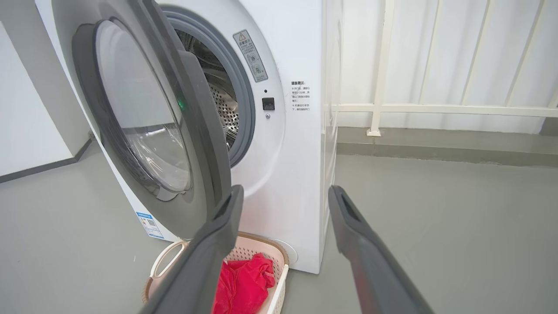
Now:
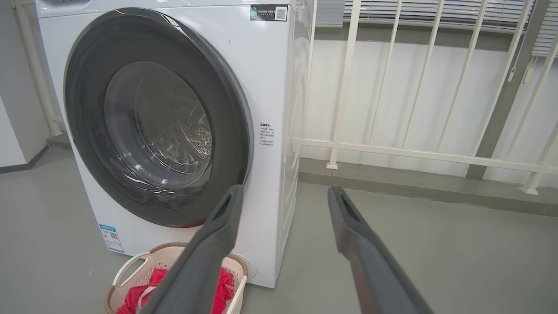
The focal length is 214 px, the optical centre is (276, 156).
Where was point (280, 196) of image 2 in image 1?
[322, 172]
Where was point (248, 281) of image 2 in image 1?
[291, 266]
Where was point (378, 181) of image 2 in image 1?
[431, 146]
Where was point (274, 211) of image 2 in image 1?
[316, 191]
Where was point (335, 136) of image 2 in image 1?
[376, 98]
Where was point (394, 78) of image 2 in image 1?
[449, 16]
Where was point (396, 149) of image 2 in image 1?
[452, 106]
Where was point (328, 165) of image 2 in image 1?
[369, 133]
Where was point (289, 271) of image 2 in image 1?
[334, 253]
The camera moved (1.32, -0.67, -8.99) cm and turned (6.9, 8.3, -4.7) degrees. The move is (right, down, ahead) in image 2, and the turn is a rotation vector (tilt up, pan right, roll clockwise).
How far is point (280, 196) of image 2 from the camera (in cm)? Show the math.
Match in image 1: (322, 172)
Lens distortion: small
Corrected for the turn = (322, 172) rotated by (-6.9, -8.3, 4.7) degrees = (288, 200)
Parallax in x = 288 - 280 = 8 px, too small to triangulate
Estimated depth ≈ 49.5 cm
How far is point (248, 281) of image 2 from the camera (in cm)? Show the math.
Match in image 1: (291, 266)
Lens distortion: small
Corrected for the turn = (291, 266) rotated by (-6.9, -8.3, 4.7) degrees = (249, 301)
Parallax in y = 301 - 281 = 20 px
Pixels from centre = 301 - 156 = 145 px
Depth = (focal length · move down - pixels from centre · move ahead) / parallax = (214 · (-0.67) - 145 · (-8.99)) / 20 = (-143.38 - (-1303.55)) / 20 = 1160.17 / 20 = 58.0 cm
